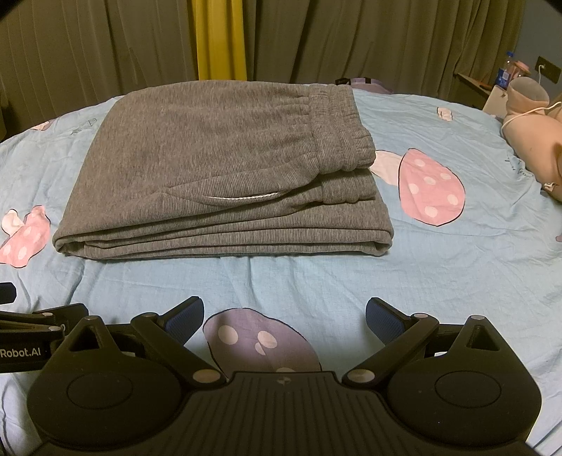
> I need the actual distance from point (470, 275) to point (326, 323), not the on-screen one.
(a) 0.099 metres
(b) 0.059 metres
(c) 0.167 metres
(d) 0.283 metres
(c) 0.167 metres
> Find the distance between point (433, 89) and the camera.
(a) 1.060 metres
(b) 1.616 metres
(a) 1.060 metres
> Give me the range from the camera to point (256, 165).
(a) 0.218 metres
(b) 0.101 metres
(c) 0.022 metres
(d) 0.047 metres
(a) 0.218 metres
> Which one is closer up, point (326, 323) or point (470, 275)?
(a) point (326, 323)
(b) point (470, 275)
(a) point (326, 323)
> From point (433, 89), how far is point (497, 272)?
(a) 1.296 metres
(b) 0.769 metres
(a) 1.296 metres
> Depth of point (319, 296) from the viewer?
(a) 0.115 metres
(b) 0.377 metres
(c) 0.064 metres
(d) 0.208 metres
(d) 0.208 metres
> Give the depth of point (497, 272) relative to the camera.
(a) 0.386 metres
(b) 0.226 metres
(b) 0.226 metres
